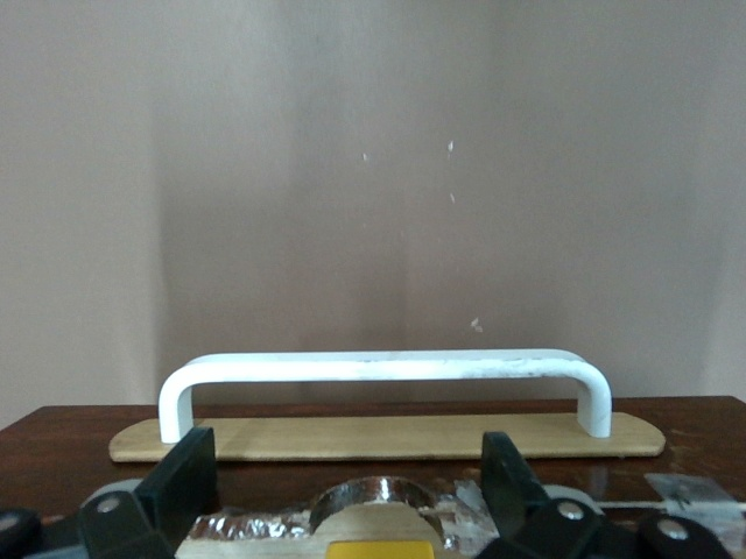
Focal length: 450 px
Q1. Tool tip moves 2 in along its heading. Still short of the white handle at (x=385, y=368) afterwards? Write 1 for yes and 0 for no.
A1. 0

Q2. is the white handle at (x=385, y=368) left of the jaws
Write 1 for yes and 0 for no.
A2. 0

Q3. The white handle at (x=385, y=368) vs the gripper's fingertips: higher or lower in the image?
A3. higher

